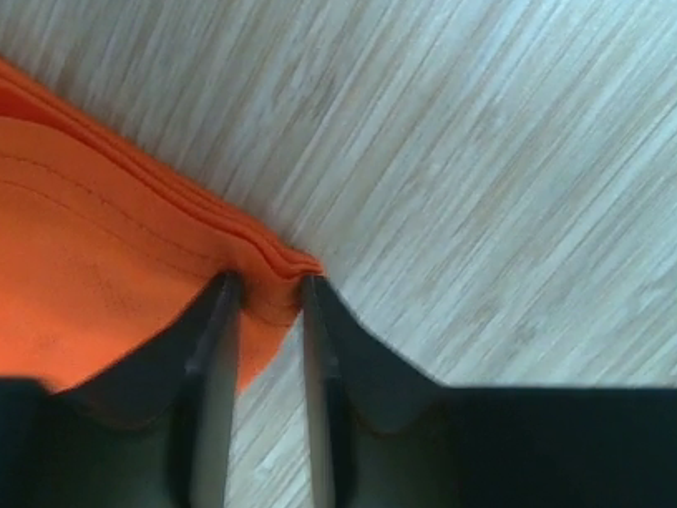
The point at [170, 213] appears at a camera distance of 0.14 m.
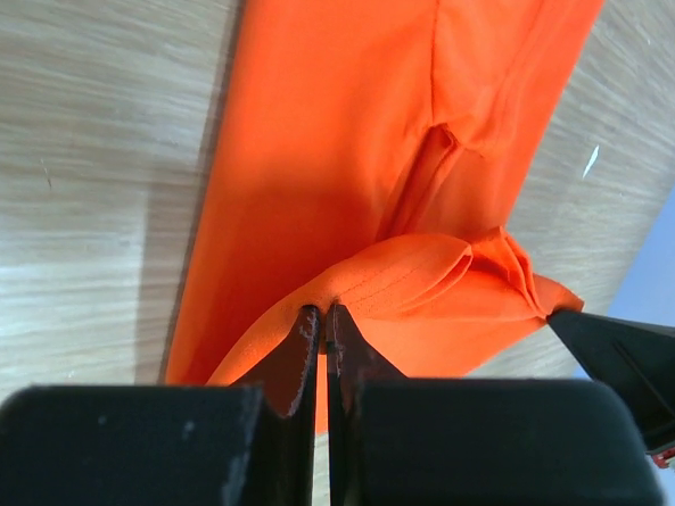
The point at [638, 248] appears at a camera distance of 0.61 m.
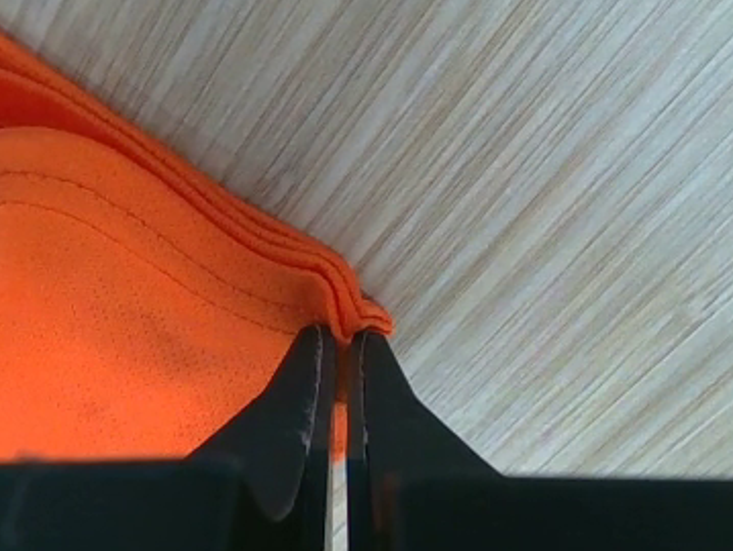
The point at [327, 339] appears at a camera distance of 0.14 m.
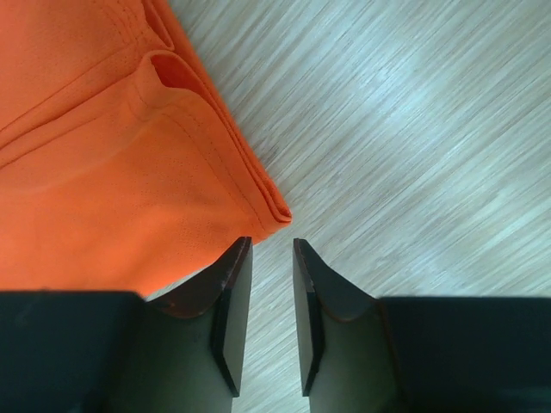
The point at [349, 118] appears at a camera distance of 0.15 m.
